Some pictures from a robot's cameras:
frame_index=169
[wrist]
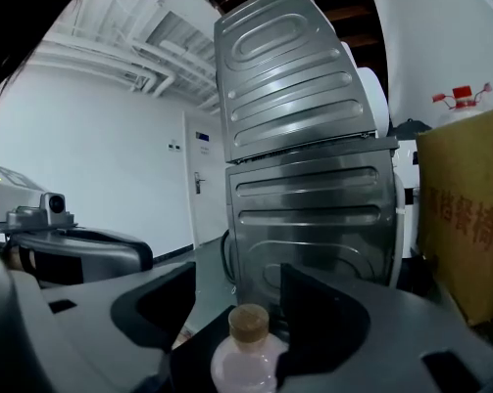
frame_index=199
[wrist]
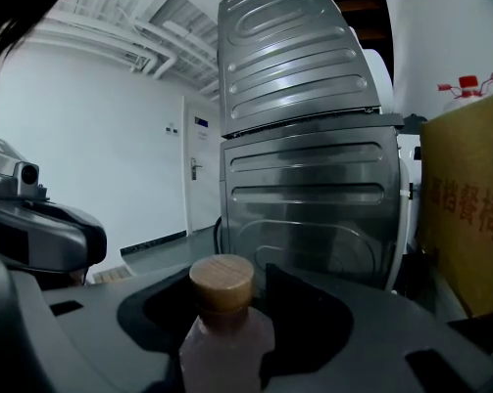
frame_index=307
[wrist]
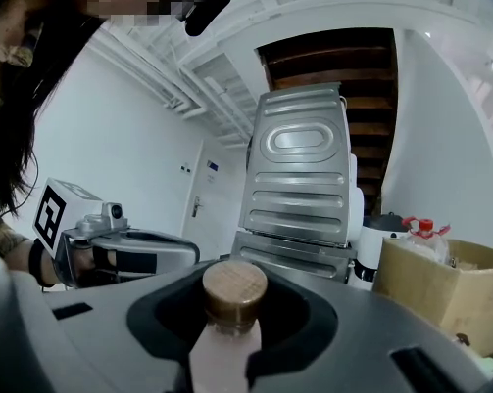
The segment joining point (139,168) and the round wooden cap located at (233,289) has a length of 1.90 meters.
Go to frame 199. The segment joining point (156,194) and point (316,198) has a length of 1.77 meters.
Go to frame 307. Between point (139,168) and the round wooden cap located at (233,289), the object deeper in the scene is point (139,168).
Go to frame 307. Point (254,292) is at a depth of 0.08 meters.
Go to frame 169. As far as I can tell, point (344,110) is 0.31 meters from the camera.
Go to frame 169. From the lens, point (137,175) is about 1.42 meters away.
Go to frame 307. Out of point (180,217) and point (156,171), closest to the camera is point (156,171).
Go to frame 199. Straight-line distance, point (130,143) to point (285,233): 1.79 meters.
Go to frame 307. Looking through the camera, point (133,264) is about 0.11 meters away.
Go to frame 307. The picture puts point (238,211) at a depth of 3.39 meters.
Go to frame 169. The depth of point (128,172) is 1.33 meters.
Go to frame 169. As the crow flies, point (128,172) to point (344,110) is 1.86 meters.
